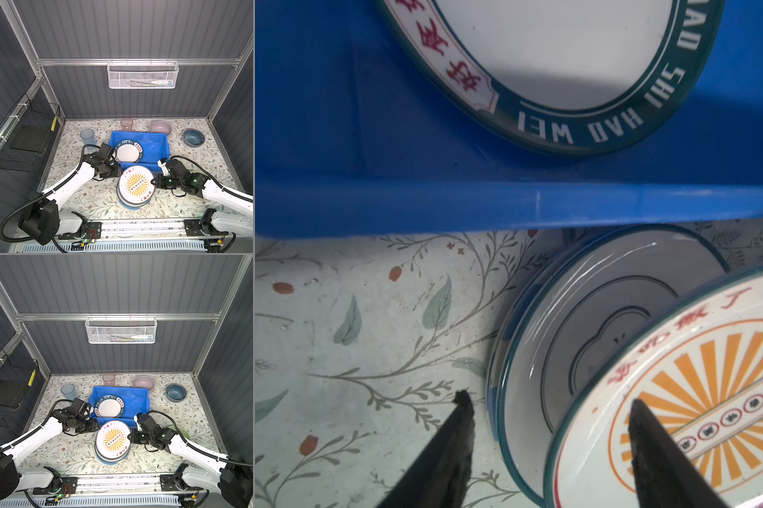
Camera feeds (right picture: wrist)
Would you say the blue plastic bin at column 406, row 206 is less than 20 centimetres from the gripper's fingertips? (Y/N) Y.
